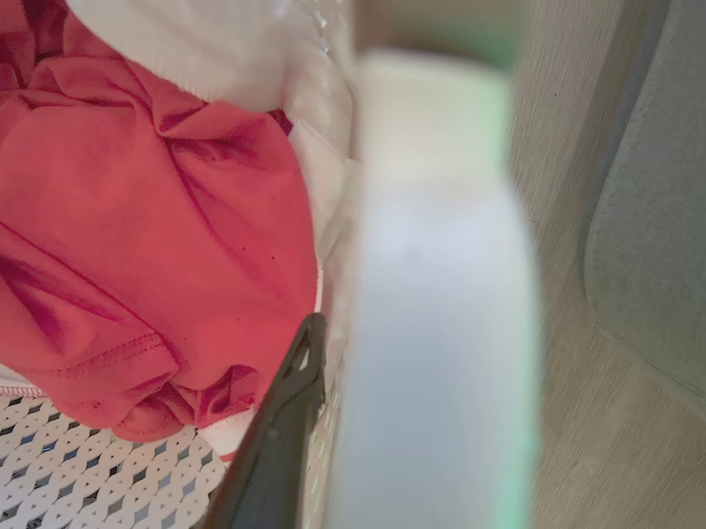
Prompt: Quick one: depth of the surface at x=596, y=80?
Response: About 37 centimeters.

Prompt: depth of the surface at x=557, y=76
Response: About 37 centimeters.

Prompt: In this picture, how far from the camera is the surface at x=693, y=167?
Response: About 20 centimeters.

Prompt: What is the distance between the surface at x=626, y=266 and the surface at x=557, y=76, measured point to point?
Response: About 24 centimeters.

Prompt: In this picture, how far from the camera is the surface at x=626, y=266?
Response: About 23 centimeters.

